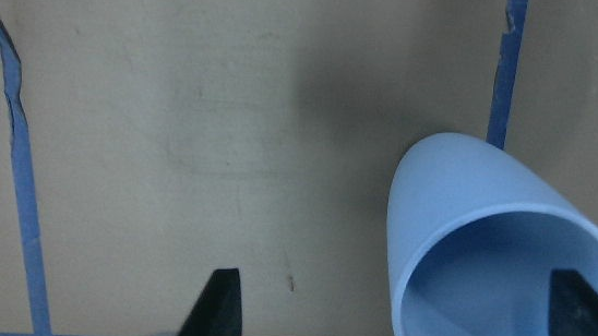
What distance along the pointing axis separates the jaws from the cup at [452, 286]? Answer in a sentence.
The gripper's remaining advance to be level with the cup at [452, 286] is 6.6 centimeters.

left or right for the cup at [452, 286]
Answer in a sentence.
To center on the cup at [452, 286], the arm must translate right.

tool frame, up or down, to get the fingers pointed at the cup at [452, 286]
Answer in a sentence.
To aim directly at the cup at [452, 286], the end effector must shift, in its own frame, down.

